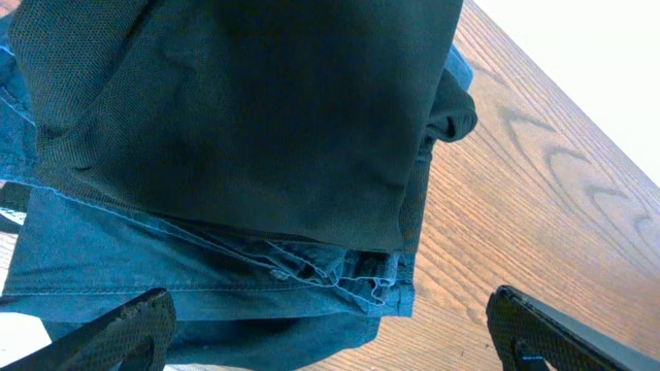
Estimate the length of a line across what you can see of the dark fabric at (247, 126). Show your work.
Physical span ≈ 22.5 cm
Endpoints: (37, 126), (472, 126)
Apparent span = 472 - 37 = 435 px
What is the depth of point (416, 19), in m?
0.183
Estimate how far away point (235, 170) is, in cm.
16.8
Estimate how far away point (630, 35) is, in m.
0.363
